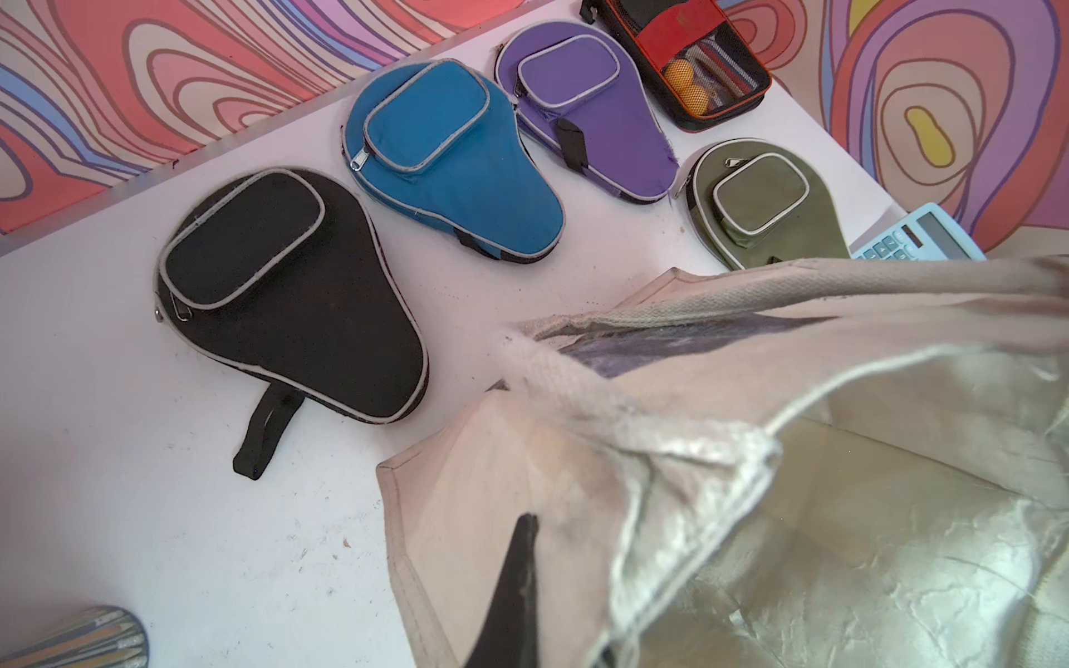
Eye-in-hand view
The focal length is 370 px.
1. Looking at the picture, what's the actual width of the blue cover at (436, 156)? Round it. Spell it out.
Nineteen centimetres.
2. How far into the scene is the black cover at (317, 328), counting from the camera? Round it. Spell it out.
Thirty-five centimetres.
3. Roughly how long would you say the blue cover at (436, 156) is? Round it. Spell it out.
Twenty-six centimetres.
